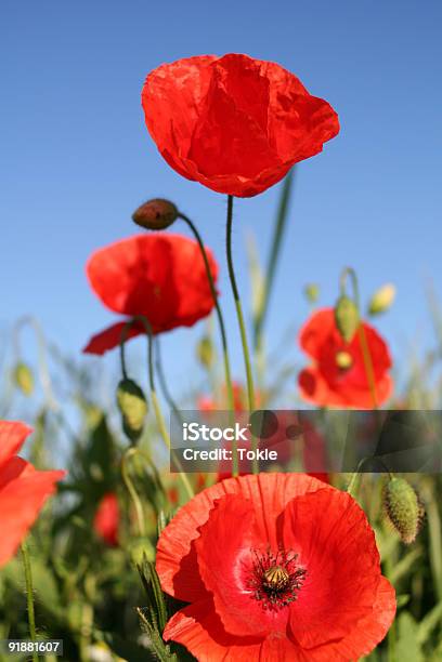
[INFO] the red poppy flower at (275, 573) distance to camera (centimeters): 32.2
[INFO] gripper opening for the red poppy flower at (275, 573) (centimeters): 6.8
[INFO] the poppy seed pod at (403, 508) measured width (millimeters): 11
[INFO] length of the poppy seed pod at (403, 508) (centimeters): 2.1
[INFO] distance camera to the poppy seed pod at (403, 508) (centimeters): 34.8
